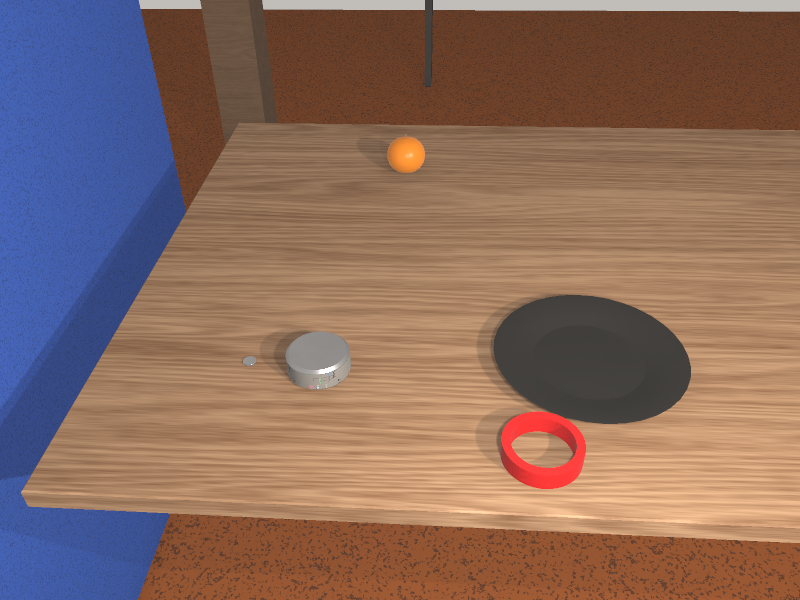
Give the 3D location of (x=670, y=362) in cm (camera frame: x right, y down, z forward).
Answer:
(35.9, 8.3, 95.5)

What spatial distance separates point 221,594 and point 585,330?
3.432 ft

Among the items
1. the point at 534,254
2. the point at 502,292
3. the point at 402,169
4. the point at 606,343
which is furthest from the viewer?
the point at 402,169

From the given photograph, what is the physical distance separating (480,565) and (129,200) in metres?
1.10

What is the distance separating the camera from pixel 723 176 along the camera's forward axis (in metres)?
1.39

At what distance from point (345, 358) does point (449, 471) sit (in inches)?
8.18

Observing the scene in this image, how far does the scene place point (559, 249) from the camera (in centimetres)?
119.7

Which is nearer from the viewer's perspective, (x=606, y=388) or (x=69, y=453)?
(x=69, y=453)

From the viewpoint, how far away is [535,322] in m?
1.03

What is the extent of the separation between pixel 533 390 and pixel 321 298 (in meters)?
0.36

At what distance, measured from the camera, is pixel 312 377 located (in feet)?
3.03

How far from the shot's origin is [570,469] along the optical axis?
31.59 inches

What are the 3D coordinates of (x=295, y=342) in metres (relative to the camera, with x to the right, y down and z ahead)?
(-0.140, 0.057, 0.965)

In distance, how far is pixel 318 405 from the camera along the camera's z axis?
92.0 cm

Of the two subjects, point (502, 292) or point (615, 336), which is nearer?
point (615, 336)

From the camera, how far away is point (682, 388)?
0.91m

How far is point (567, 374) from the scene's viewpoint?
37.51 inches

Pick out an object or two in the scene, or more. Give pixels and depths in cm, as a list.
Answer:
- can [318, 360]: 93.6 cm
